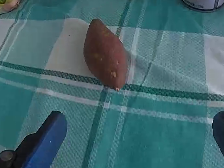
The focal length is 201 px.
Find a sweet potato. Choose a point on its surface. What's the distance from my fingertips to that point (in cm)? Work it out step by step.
Where the fingertips would meet: at (140, 113), depth ≈ 12.9 cm
Sweet potato: at (105, 56), depth ≈ 16.9 cm
Ahead = object depth − fingertip depth = 16.9 − 12.9 = 4.0 cm
Right of the fingertips ≈ -2.9 cm
Down from the fingertips ≈ -3.8 cm
Total distance = √(ahead² + right² + down²) = √(4.0² + (-2.9)² + (-3.8)²) = 6.2 cm
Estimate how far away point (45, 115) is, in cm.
17.9
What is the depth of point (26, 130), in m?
0.171
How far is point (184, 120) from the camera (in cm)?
16.5
